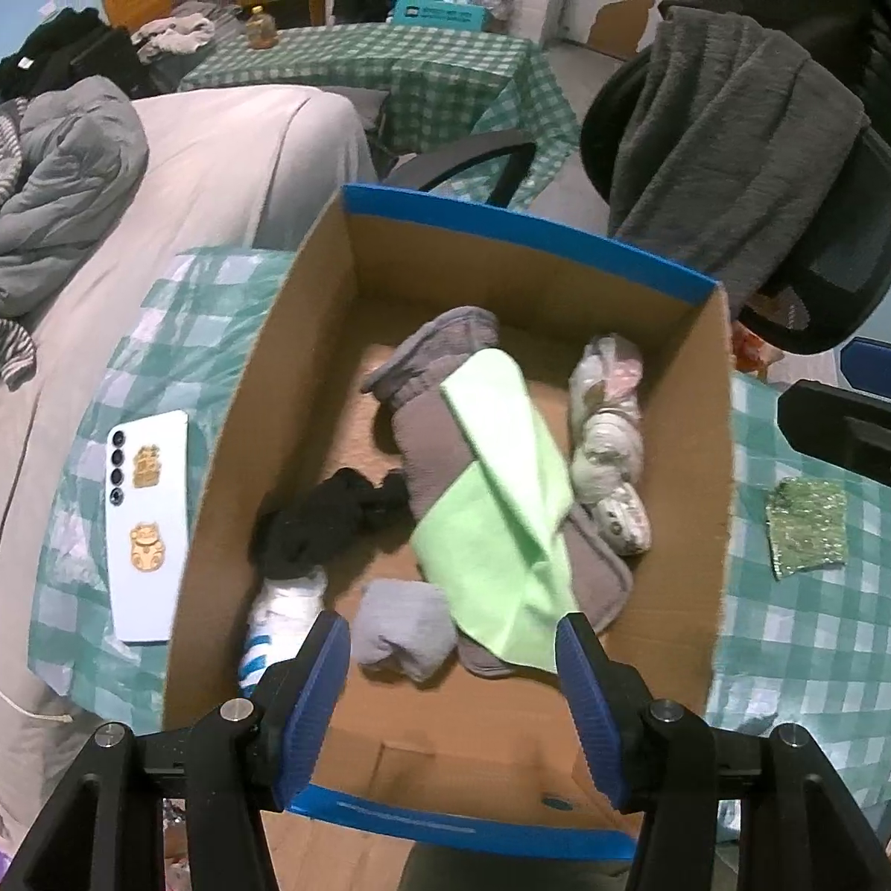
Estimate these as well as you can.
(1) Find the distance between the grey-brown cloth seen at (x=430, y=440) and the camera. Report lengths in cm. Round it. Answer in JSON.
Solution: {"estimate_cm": 24}
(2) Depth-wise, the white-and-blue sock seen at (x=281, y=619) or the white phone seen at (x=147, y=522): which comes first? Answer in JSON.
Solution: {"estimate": "white-and-blue sock"}
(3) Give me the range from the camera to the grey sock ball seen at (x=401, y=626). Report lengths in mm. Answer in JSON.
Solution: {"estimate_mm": 224}
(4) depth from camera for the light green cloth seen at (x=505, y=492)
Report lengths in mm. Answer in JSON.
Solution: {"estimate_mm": 222}
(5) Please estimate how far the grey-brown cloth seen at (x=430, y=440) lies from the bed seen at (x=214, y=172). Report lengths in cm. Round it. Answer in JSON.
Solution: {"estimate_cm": 85}
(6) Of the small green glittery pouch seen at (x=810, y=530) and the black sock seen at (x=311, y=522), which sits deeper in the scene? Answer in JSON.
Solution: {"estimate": "small green glittery pouch"}
